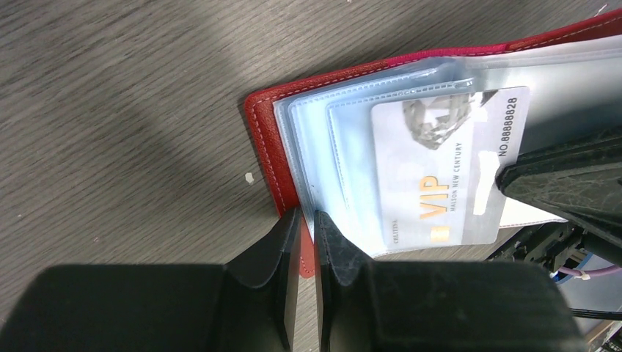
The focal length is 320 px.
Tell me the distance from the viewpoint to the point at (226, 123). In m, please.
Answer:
about 0.122 metres
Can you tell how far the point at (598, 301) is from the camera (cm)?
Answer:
about 48.4 centimetres
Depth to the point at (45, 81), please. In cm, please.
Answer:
about 9.3 centimetres
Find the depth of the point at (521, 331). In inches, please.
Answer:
about 1.2 inches
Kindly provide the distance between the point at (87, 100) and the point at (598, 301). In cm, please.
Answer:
about 67.8 centimetres
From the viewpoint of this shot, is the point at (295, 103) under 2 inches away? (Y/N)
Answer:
N
